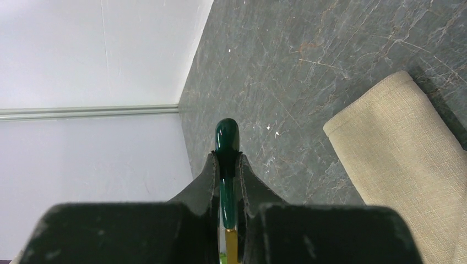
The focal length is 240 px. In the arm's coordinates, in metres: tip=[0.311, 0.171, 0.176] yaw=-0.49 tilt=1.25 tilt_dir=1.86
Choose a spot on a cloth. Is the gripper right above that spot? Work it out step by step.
Cloth: pixel (401, 153)
Where the gripper would land: (375, 141)
Gap right in the picture ~ 0.019 m
Gap up in the picture ~ -0.007 m
Picture right, in the arm's axes = (cos(yaw), sin(yaw)) = (cos(-0.49), sin(-0.49)) = (0.882, -0.471)
Picture up, in the arm's axes = (-sin(yaw), cos(yaw)) = (0.471, 0.882)
Move = gap right * picture right + gap up * picture up = 0.019 * (0.882, -0.471) + (-0.007) * (0.471, 0.882) = (0.013, -0.015) m
Target = tip + move = (0.311, 0.171) + (0.013, -0.015) = (0.324, 0.156) m
Length of the move = sqrt(0.013**2 + (-0.015)**2) = 0.01985 m
Lined up (within 0.02 m)? 0.01985 < 0.02, so yes
